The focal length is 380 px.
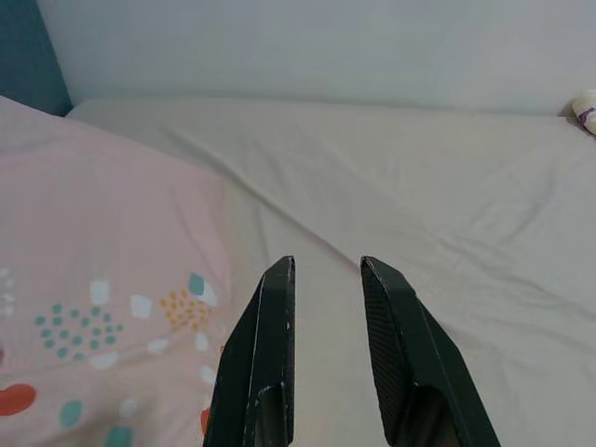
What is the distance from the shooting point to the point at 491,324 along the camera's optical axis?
0.503m

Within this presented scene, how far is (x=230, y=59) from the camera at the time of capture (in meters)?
0.829

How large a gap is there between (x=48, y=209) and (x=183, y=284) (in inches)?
5.74

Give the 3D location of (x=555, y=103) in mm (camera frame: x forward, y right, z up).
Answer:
(1010, 692, 313)

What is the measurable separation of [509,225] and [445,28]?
1.561 feet

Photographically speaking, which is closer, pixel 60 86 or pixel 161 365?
pixel 161 365

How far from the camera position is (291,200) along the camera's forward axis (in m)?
0.643

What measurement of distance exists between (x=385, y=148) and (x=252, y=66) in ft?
1.148

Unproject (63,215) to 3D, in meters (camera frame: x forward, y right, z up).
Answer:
(0.355, -0.226, 0.003)

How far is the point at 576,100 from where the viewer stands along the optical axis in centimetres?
99.1

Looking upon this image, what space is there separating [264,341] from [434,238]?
583 mm

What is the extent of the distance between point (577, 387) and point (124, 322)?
52.1 cm

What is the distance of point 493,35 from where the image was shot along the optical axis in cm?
86.2

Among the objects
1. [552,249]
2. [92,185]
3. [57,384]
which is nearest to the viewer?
[57,384]

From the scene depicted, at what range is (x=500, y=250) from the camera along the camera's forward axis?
60.8 cm

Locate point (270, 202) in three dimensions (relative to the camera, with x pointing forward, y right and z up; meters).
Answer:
(0.633, -0.050, 0.028)

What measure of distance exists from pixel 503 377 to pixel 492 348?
3.7 cm

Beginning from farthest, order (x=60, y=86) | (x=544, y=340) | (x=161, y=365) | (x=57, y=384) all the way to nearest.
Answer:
(x=60, y=86) → (x=544, y=340) → (x=161, y=365) → (x=57, y=384)

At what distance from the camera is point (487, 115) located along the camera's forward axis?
37.63 inches

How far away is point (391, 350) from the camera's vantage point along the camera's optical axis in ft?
0.260

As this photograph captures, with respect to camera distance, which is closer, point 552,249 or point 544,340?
point 544,340

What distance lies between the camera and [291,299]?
8.7 cm

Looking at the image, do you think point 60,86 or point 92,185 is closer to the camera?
point 92,185
